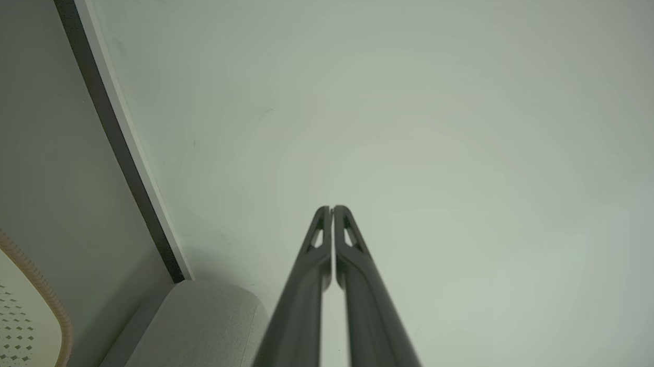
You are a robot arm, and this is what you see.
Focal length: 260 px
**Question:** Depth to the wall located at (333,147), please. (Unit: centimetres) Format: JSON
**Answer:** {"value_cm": 59}

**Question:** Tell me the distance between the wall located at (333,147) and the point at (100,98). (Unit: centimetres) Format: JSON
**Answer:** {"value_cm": 51}

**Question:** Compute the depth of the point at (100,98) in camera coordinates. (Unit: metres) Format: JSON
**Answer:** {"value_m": 0.53}

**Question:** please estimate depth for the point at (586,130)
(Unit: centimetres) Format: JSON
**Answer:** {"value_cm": 55}

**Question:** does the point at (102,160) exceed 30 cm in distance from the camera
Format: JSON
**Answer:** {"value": true}

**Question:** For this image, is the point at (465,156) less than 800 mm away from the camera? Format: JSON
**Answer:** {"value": true}

